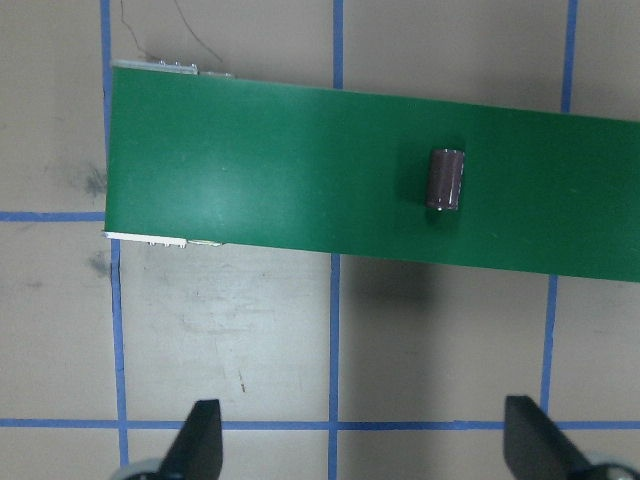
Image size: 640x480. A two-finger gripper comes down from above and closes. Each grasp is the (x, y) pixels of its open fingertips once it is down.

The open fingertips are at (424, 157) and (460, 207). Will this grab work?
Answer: No

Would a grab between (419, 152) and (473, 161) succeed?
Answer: Yes

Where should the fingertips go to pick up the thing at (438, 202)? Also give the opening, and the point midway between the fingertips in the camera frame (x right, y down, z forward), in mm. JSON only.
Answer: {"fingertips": [[435, 132], [451, 227]], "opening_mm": 89, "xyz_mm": [110, -55, 427]}

